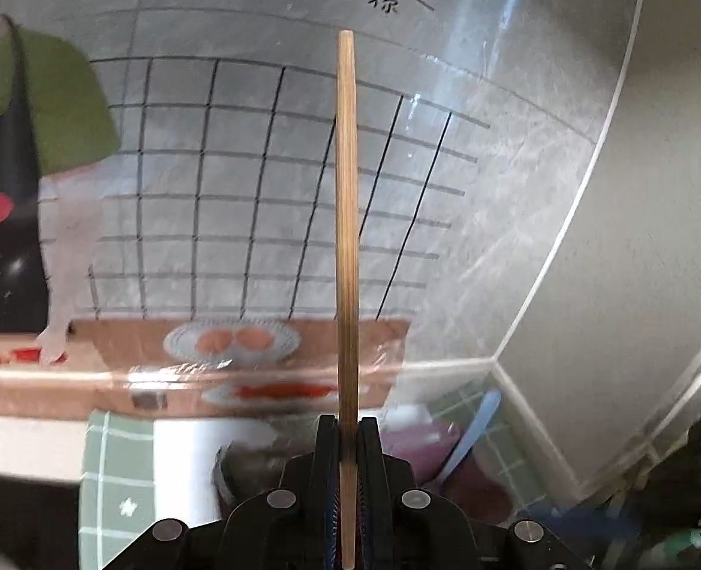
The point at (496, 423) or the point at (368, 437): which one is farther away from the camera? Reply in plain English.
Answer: Of the two, the point at (496, 423) and the point at (368, 437), the farther is the point at (496, 423).
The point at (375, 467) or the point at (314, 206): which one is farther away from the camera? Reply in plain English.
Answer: Of the two, the point at (375, 467) and the point at (314, 206), the farther is the point at (314, 206).
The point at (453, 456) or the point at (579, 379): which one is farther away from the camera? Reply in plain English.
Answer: Of the two, the point at (453, 456) and the point at (579, 379), the farther is the point at (579, 379).
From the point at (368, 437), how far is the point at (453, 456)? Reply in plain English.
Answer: Straight-line distance, the point at (368, 437) to the point at (453, 456): 189 millimetres.
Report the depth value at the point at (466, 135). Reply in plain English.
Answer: From the lens, the point at (466, 135) is about 258 millimetres away.
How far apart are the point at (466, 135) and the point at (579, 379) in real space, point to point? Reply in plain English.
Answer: distance from the point at (466, 135) to the point at (579, 379) is roughly 260 millimetres
